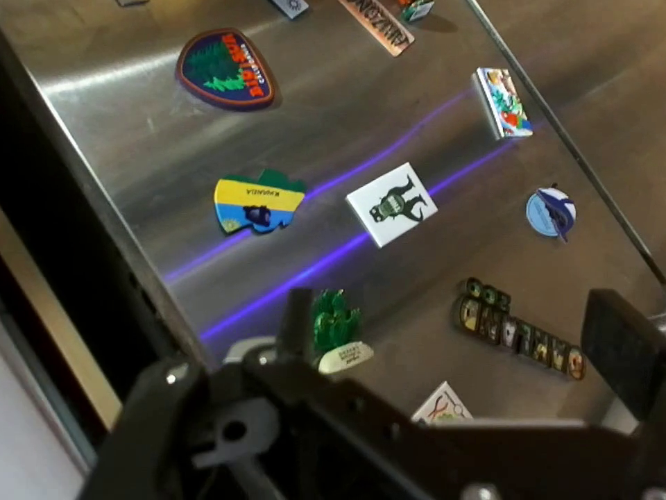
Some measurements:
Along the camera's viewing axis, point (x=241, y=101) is 17 inches out.
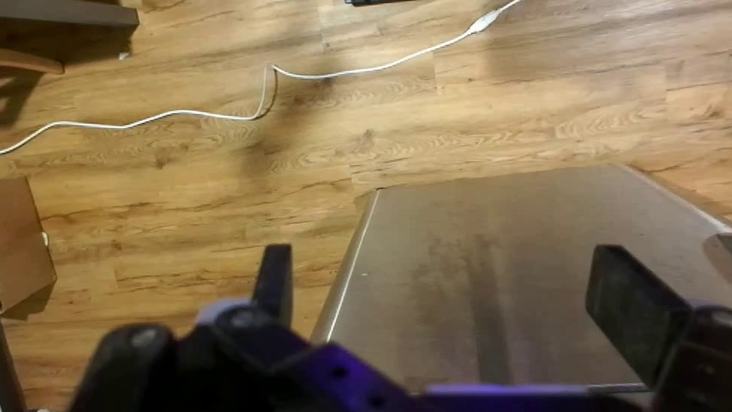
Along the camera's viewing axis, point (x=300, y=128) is 75 inches out.
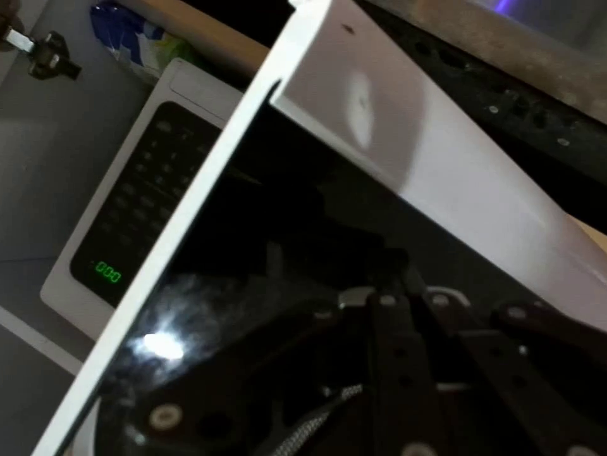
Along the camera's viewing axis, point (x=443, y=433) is 3 inches out.
